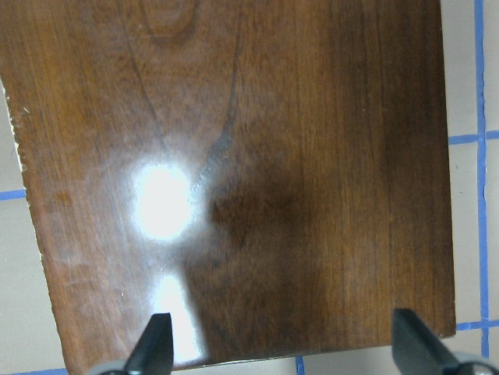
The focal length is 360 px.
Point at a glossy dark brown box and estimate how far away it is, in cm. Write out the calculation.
Position in the image: (257, 156)
Opposite edges: (26, 188), (448, 167)
Span in the image = sqrt((448 - 26)^2 + (188 - 167)^2) = 423 px
Actual span: about 25.5 cm
Distance from the camera = focal length * actual span / span in the image = 360 * 25.5 / 423 = 21.7 cm
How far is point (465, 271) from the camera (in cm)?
45.1
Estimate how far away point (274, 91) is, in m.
0.209
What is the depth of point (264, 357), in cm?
23.6
